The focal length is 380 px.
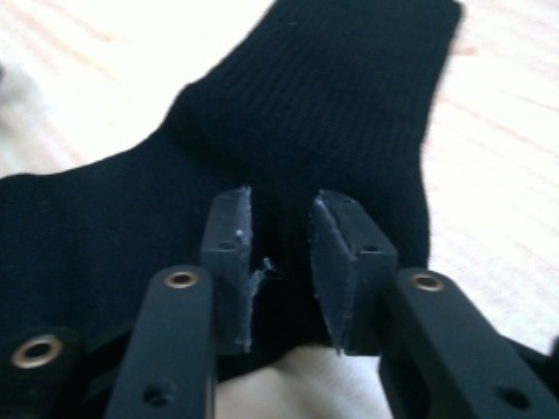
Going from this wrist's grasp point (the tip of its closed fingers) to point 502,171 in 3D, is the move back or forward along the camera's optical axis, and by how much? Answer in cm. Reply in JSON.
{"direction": "forward", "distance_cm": 2.0}

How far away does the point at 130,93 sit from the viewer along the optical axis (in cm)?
14.2

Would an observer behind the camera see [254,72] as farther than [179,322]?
Yes

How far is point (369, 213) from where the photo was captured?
102 millimetres

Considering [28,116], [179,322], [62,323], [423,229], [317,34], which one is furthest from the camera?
[317,34]

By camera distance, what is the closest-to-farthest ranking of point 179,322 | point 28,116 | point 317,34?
point 179,322 < point 28,116 < point 317,34

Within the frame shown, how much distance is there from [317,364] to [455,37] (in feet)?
0.48

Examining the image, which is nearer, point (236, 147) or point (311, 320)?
point (311, 320)

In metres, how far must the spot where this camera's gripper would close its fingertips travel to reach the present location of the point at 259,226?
0.01

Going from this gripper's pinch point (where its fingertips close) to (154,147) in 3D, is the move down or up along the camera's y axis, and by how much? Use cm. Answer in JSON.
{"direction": "up", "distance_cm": 2.6}

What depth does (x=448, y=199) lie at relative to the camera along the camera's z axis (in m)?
0.13

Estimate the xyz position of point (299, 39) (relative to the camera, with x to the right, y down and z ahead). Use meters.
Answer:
(0.008, -0.068, 0.152)

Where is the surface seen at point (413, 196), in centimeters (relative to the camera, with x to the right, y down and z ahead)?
(3.6, -0.4, 10.7)

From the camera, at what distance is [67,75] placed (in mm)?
145

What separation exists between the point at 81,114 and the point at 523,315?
0.16 metres

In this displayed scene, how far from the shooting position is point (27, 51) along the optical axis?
0.495 ft

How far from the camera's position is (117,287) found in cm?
9.0

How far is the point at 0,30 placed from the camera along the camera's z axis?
0.16 metres

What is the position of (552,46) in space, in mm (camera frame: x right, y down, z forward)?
(113, -68, 166)

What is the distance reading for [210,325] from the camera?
59mm

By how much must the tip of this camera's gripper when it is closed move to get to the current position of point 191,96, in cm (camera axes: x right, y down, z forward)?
(-3.0, -4.4, 1.2)

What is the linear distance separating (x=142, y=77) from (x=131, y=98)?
1.2 centimetres

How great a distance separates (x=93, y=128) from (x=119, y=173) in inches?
1.50

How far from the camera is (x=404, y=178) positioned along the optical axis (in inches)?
4.29

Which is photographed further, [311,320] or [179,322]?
[311,320]

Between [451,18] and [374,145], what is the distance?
0.318 feet

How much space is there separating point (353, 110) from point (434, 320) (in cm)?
8.4
